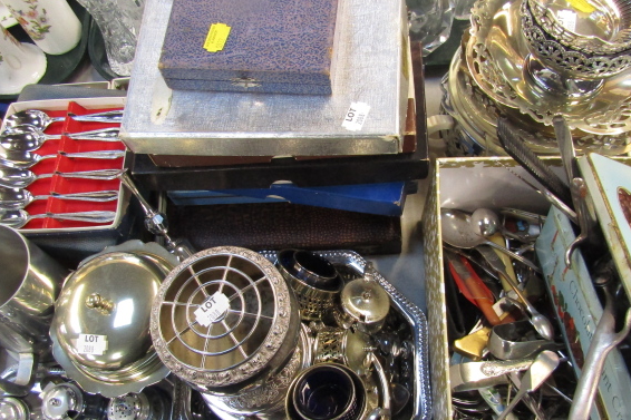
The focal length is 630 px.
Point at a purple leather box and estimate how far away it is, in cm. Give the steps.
Location: (254, 25)
Endpoints: (165, 38), (337, 16)
Apparent size = sqrt((337 - 165)^2 + (38 - 16)^2) = 173 px
Real size: about 13.4 cm
Distance = focal length * real size / apparent size = 630 * 13.4 / 173 = 48.8 cm
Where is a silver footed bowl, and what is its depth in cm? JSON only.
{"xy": [514, 72], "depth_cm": 53.7}
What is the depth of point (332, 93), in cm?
49.6
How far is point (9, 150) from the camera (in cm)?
59.5
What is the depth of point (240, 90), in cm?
49.5
